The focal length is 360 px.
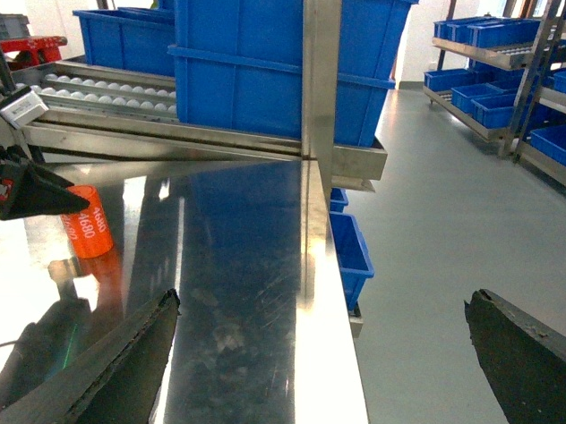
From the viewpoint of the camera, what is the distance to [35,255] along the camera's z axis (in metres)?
0.468

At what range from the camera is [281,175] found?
2.258ft

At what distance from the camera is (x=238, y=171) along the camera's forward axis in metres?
0.705

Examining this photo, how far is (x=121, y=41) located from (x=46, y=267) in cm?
96.2

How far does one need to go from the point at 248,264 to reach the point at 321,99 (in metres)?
0.389

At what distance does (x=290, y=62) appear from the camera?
2.456ft

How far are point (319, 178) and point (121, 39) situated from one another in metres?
0.896

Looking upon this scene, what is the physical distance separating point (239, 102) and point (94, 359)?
30.58 inches

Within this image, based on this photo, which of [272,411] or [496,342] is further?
[272,411]

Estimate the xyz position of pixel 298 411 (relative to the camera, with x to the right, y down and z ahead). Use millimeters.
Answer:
(13, 160, 282)

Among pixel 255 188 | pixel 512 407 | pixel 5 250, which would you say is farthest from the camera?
pixel 255 188

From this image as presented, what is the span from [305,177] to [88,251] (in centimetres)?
38.4

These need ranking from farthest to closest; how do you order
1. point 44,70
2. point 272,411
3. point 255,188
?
point 44,70, point 255,188, point 272,411

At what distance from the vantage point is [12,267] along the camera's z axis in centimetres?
44.8

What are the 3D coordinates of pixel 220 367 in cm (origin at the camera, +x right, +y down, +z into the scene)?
(-5.6, 14.0, 31.9)

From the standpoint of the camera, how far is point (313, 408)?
0.284 metres

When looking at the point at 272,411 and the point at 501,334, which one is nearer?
the point at 501,334

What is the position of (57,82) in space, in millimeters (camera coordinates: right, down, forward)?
(-654, -377, 1051)

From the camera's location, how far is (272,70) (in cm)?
75.6

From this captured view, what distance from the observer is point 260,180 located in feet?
2.206

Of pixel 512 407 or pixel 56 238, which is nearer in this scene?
pixel 512 407

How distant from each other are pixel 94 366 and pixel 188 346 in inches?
11.48

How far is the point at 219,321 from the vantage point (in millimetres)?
367
